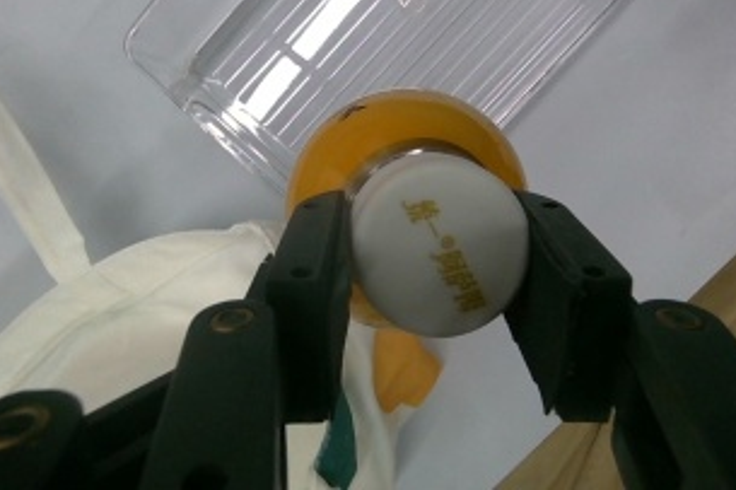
To get to the white cap at pixel column 437, row 218, does the canvas bag at pixel column 92, row 339 need to travel up or down in the frame?
Answer: Up.
What horizontal direction, left or right, takes the canvas bag at pixel column 92, row 339 to the white cap at pixel column 437, row 218 in this picture?
Answer: Right.
The canvas bag at pixel column 92, row 339 stays put while the white cap at pixel column 437, row 218 is moved to it. Is that move closer to the camera or farther from the camera?
Answer: Farther.
Can you confirm whether the white cap at pixel column 437, row 218 is wider than 2 inches? (yes/no)
Answer: No.
